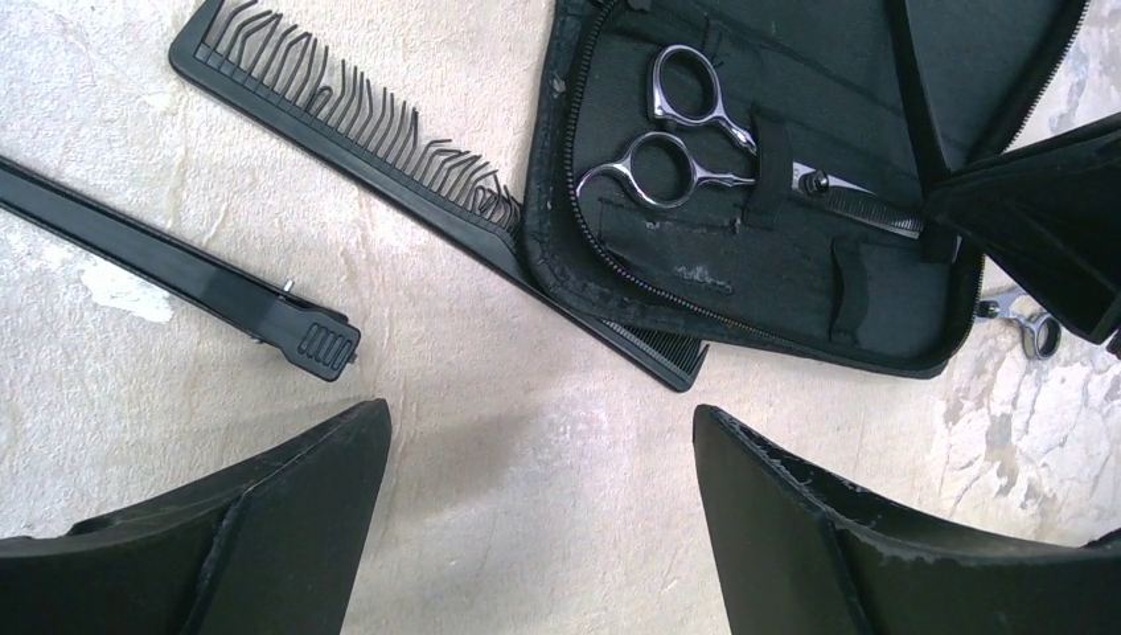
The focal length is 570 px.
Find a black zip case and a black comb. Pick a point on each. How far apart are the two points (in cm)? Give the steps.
Black zip case: pixel (881, 91), depth ≈ 22.5 cm
Black comb: pixel (258, 62), depth ≈ 13.5 cm
Gap in the image plane ≈ 20.1 cm
Depth gap = 22.5 - 13.5 = 9.0 cm
Straight-line distance = sqrt(gap in the image plane^2 + depth gap^2) = sqrt(20.1^2 + 9.0^2) = 22.0 cm
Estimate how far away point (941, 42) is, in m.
0.239
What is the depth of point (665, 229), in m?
0.180
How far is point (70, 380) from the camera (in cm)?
12.4
